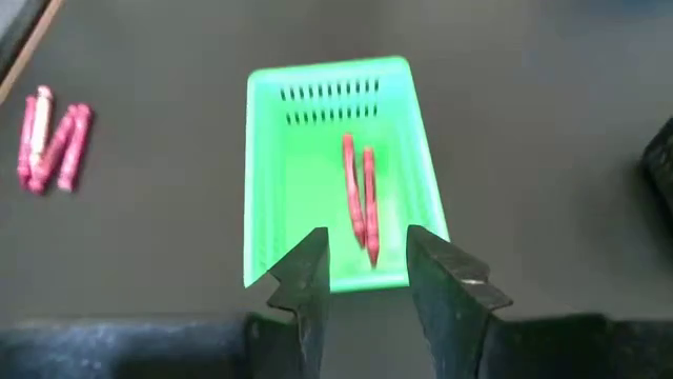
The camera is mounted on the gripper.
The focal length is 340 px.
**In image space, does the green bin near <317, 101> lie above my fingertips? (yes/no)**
Yes.

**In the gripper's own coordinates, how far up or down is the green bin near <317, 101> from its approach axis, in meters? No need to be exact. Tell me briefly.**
It's 0.03 meters up in the gripper's frame.

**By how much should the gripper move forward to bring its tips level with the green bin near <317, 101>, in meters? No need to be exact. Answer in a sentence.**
The axial distance from the jaws to the green bin near <317, 101> is 0.17 meters.

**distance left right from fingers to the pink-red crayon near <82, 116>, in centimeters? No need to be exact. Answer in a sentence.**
In the left-right direction, the pink-red crayon near <82, 116> is displaced from the claw by 23 centimeters to the left.

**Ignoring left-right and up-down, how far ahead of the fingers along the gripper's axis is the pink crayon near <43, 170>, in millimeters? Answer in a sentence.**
The approach depth from the fingertips to the pink crayon near <43, 170> is about 163 millimeters.

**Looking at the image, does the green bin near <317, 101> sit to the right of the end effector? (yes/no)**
no

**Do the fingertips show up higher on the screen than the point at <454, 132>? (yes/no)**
No.

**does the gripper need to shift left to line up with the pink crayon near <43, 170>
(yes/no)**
yes

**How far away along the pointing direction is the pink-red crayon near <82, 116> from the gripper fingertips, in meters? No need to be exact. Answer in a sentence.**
The pink-red crayon near <82, 116> lies ahead of the gripper tips, along the gripper axis, by 0.20 meters.

